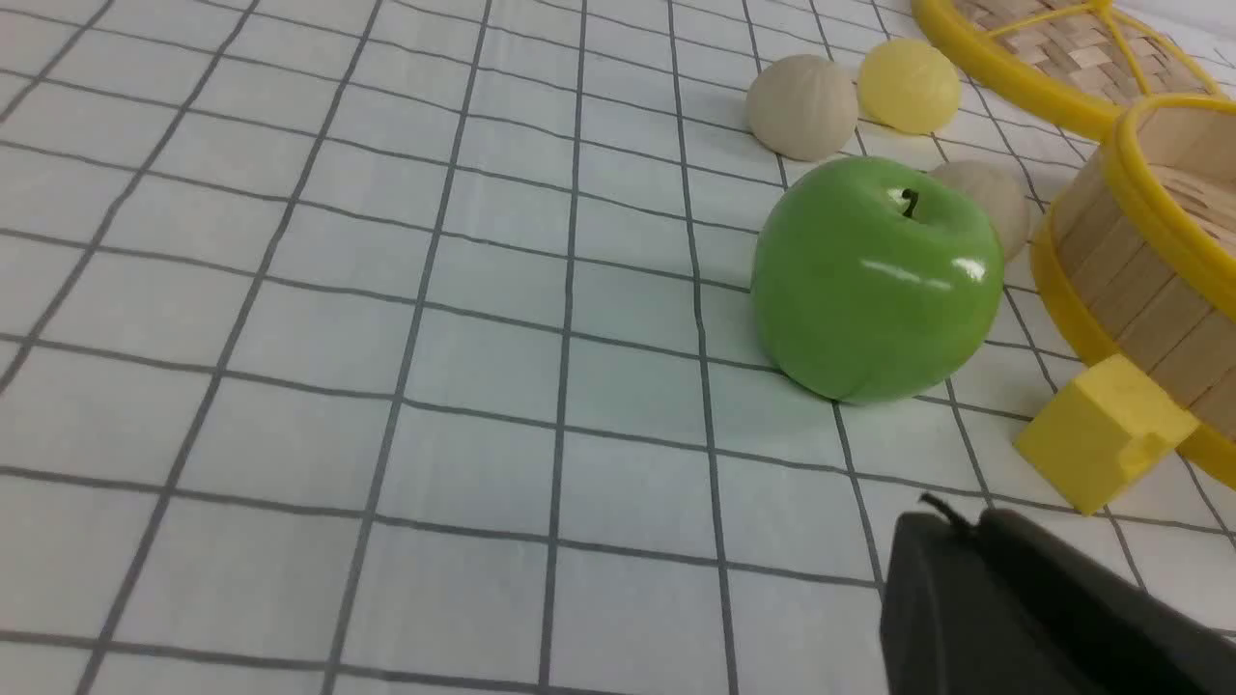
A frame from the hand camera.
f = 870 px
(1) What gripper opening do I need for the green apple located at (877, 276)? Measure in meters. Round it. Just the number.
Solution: 0.08
